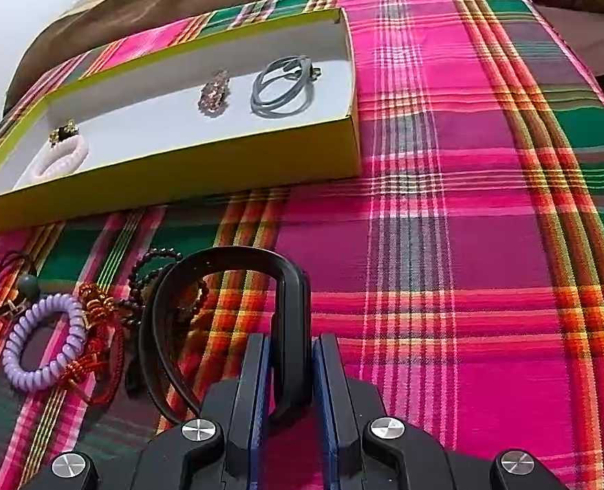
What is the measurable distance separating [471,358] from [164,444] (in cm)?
10.3

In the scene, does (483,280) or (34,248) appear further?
(34,248)

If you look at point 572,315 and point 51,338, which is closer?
point 572,315

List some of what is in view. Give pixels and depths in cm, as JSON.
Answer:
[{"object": "plaid cloth", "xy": [497, 226], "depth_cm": 16.2}, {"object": "black headband", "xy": [222, 257], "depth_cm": 14.4}]

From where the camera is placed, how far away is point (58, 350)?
0.172 metres

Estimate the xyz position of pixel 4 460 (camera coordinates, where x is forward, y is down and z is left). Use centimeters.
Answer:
(13.7, 9.7, 13.2)

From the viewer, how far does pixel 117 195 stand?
0.213 meters

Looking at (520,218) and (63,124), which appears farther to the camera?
(63,124)

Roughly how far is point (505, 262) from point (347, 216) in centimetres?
7.1

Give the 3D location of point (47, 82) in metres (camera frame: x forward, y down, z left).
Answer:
(0.445, -0.211, 0.326)

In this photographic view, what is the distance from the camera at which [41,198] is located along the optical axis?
0.218 m

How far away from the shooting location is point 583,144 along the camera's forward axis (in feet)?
0.577

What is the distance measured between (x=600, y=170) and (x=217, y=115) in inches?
8.94

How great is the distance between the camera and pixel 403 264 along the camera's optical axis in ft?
0.530

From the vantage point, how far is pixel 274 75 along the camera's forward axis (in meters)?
0.281

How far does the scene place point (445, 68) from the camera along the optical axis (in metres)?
0.245

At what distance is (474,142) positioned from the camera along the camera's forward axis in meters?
0.195

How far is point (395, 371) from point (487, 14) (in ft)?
1.002
